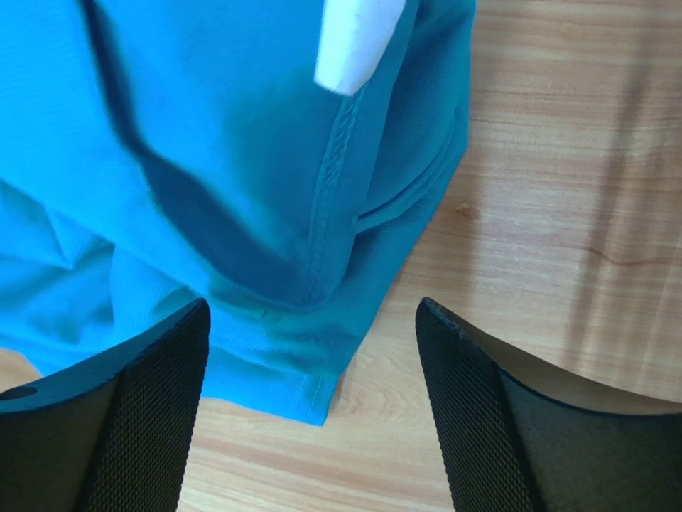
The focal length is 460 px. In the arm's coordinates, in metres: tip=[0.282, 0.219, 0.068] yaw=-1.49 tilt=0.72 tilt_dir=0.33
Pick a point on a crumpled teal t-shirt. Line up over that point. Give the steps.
Crumpled teal t-shirt: at (136, 160)
Going straight down, the gripper lands at: (326, 293)
Offset right in the picture ≈ -0.061 m
Offset up in the picture ≈ 0.048 m
Picture right, in the arm's axes = (cos(yaw), sin(yaw)) = (cos(-1.49), sin(-1.49)) = (0.081, -0.997)
Picture up, in the arm's axes = (-sin(yaw), cos(yaw)) = (0.997, 0.081)
Move = offset right × picture right + offset up × picture up = -0.061 × (0.081, -0.997) + 0.048 × (0.997, 0.081) = (0.043, 0.065) m
Goal = tip + move = (0.282, 0.219) + (0.043, 0.065) = (0.325, 0.284) m
Distance to move = √(0.043² + 0.065²) = 0.078 m
Lined up to begin with (within 0.02 m)? 0.078 ≥ 0.02, so no
